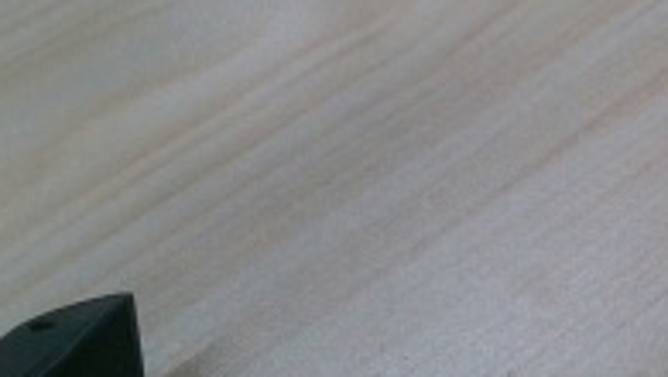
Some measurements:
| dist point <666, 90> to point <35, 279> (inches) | 4.6 |
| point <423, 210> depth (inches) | 5.0 |
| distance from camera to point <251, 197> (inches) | 5.3 |
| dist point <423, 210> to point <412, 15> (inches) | 1.9 |
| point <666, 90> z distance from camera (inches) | 5.3 |
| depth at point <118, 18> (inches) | 6.4 |
